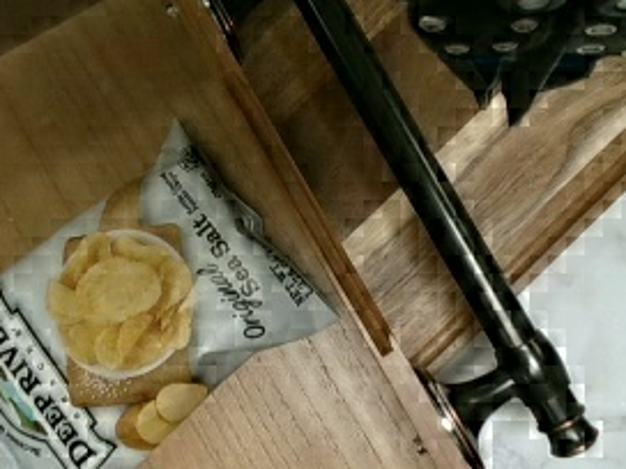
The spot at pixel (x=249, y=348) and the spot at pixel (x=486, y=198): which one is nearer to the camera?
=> the spot at pixel (x=249, y=348)
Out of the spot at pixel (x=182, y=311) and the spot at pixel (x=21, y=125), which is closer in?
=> the spot at pixel (x=182, y=311)
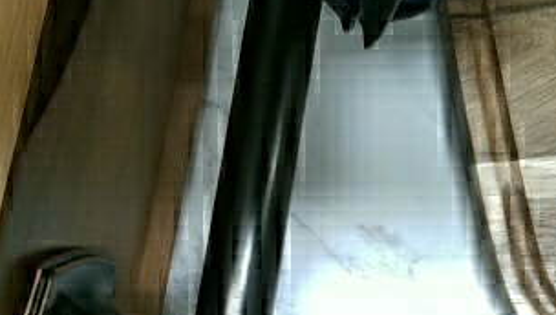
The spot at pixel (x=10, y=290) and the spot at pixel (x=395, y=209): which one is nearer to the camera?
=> the spot at pixel (x=10, y=290)
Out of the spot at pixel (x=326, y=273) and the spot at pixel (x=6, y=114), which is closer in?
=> the spot at pixel (x=6, y=114)
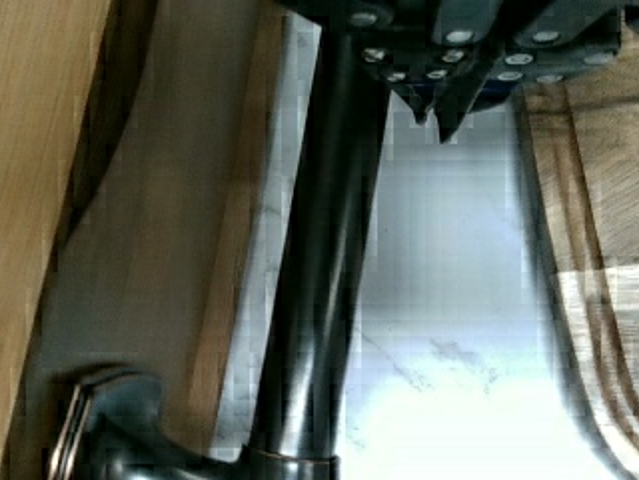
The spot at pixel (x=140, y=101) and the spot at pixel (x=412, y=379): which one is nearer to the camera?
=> the spot at pixel (x=140, y=101)
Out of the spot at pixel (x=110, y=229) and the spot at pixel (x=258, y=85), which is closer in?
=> the spot at pixel (x=110, y=229)
